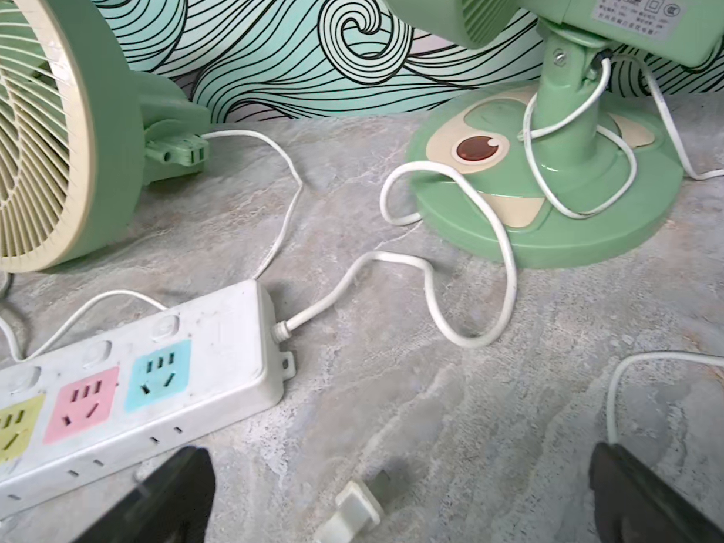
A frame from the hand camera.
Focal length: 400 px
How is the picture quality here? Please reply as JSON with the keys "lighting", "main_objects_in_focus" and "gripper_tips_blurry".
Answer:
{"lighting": "bright and fairly even", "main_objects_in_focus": true, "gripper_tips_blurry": true}
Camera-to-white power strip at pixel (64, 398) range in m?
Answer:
About 0.257 meters.
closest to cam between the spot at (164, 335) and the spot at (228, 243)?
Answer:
The spot at (164, 335).
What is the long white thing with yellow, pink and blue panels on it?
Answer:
It's a power strip with several sockets and buttons.
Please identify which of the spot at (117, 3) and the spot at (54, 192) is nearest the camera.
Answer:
The spot at (54, 192).
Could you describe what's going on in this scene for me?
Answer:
Two green fans, a multi-socket electrical strip and several white cords are spread over a grey, marble-patterned surface. Behind them is a teal and white backdrop covered in black swirling lines. Dark gripper tips poke in at the bottom edge, with a small white plug-like piece lying between them.
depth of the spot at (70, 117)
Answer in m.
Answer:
About 0.284 meters.
